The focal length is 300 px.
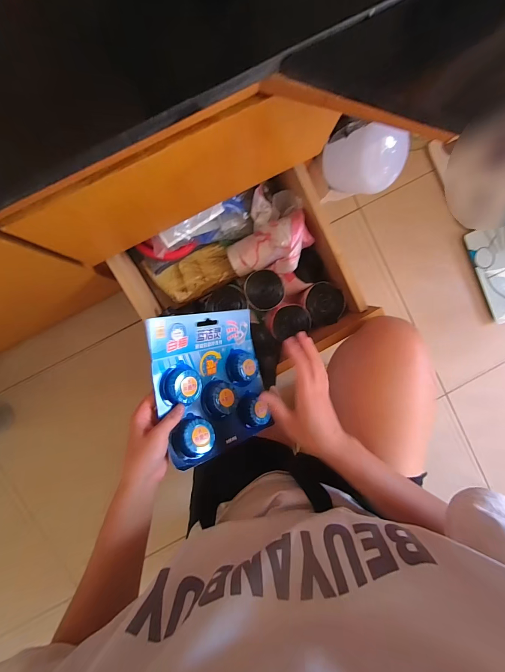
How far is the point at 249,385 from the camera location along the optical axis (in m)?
0.52

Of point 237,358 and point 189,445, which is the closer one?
point 189,445

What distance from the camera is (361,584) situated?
0.761ft

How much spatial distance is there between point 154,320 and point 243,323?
18.1 centimetres

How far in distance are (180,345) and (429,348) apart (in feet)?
2.52

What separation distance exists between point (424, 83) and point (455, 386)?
768mm

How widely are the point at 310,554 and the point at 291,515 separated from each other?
11.7 cm

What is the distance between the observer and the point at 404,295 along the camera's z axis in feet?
2.81

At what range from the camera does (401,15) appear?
1.945 feet

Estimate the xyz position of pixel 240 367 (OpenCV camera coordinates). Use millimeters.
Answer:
(-20, 54, 505)

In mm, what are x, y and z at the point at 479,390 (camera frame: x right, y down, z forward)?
(967, 233, 1266)

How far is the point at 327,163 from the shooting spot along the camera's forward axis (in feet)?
1.88

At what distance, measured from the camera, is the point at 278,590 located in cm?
24.0

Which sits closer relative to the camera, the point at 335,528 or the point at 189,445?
the point at 335,528

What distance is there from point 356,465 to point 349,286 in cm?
32.0

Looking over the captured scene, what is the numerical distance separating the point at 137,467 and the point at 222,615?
0.660 ft

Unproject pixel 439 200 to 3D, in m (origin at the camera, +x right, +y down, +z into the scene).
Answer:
(0.532, -0.385, 0.846)

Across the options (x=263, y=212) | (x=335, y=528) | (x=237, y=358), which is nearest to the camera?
(x=335, y=528)

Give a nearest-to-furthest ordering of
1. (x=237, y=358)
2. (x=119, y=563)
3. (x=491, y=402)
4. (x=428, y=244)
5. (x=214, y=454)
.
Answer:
(x=119, y=563)
(x=214, y=454)
(x=237, y=358)
(x=428, y=244)
(x=491, y=402)

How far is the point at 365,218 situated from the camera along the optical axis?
839mm

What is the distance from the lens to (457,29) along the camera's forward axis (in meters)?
0.59

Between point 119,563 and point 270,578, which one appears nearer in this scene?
point 270,578

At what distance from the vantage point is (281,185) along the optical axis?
60.1 cm
